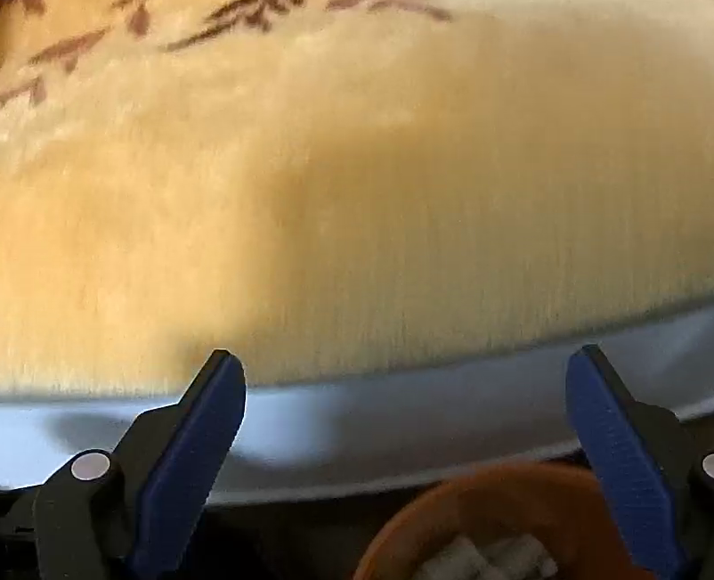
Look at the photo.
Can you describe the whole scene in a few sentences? A fuzzy, yellowish-tan fabric with dark reddish-brown leafy designs along its top fills most of the view. Below it runs a smooth, pale grey-white curved edge, and under that is part of an orange round container with whitish pieces inside. Two blue-padded black gripper fingers reach in from the lower left and right.
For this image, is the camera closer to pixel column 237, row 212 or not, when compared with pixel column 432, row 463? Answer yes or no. yes
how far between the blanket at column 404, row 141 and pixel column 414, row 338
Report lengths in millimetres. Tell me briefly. Somewhere around 72 mm.
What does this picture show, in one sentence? A gripper with two blue-padded fingers is held over a plush yellowish fabric with a pale curved rim below it and an orange container holding whitish pieces at the bottom.
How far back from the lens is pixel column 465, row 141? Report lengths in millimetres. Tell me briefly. I'd estimate 192 mm.
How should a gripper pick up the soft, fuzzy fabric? Pinch a fold of it and lift gently.
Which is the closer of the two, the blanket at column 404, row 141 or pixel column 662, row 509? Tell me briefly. Pixel column 662, row 509 is nearer the lens.
